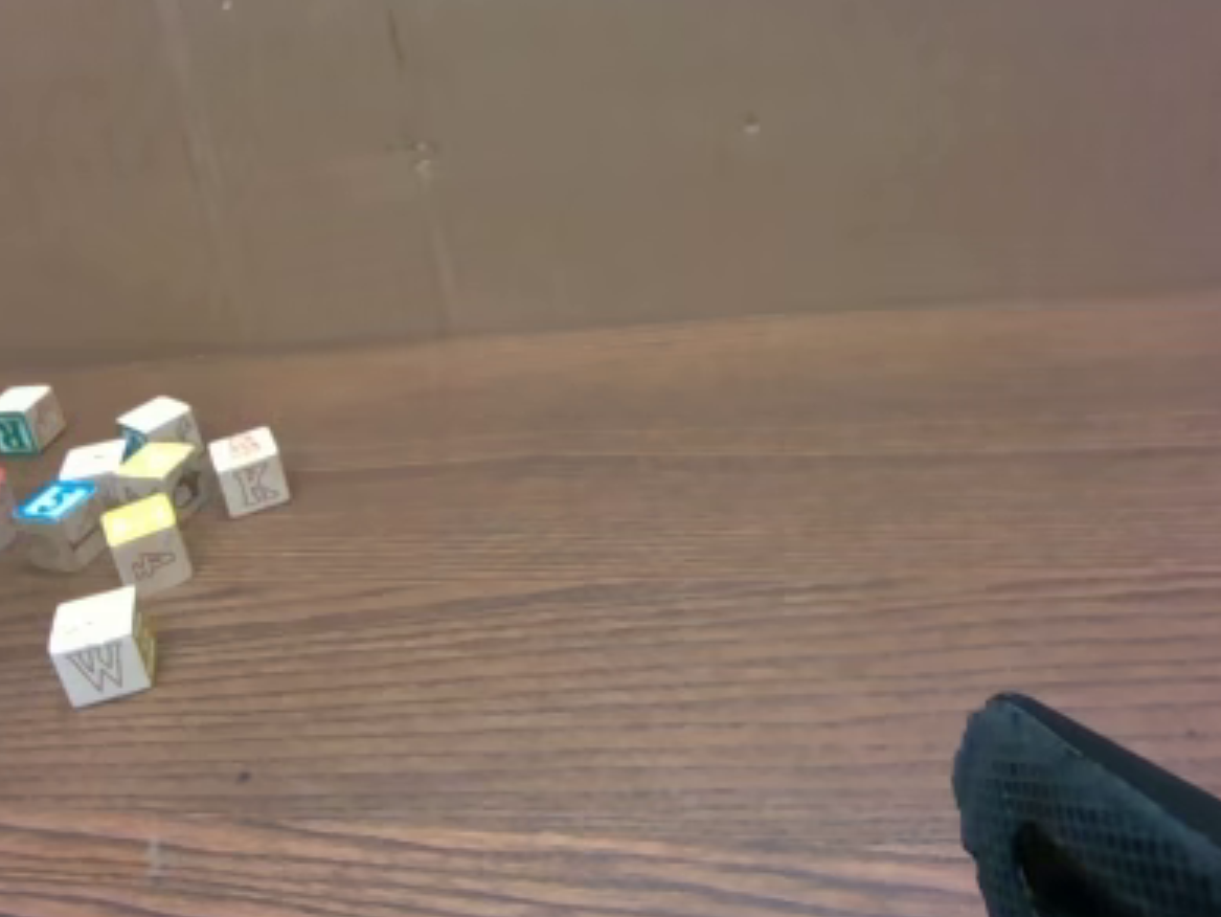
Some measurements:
Q: If someone said the pale picture cube at pixel (26,416) is farther from the camera than the whitish wooden cube at pixel (102,642), would they be right or wrong?
A: right
Q: If the photo were a map with north at the top, would the pale picture cube at pixel (26,416) be south of the whitish wooden cube at pixel (102,642)?
A: no
Q: For a narrow frame that holds only half the photo, right or left, which half should go in so the whitish wooden cube at pixel (102,642) is included?
A: left
